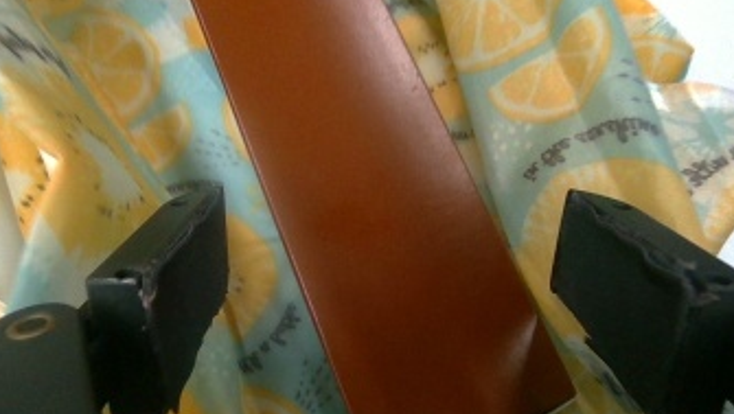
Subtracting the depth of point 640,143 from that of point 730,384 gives -0.044 m.
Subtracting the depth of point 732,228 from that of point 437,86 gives 0.058 m.
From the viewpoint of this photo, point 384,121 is 0.118 m away.
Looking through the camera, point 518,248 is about 0.122 m away.
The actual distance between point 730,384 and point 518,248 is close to 0.059 m.
